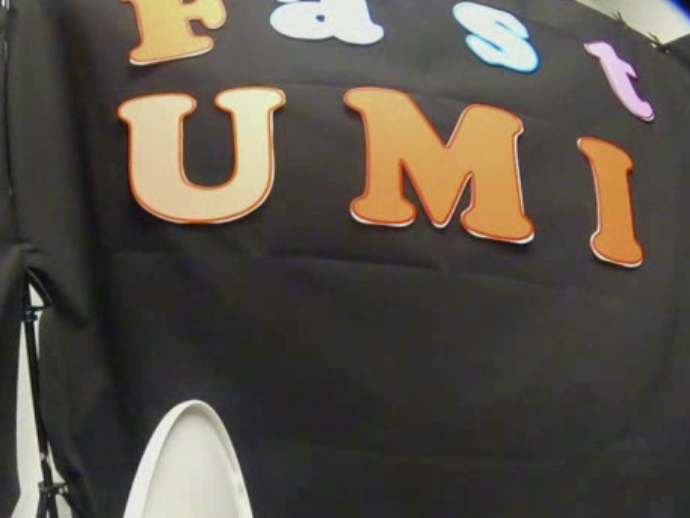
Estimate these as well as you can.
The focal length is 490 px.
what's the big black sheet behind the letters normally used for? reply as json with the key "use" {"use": "serving as a plain backdrop"}
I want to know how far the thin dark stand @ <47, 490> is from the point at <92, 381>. 36.0 centimetres
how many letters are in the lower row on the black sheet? there are three letters in the lower row.
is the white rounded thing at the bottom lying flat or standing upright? it's standing upright.
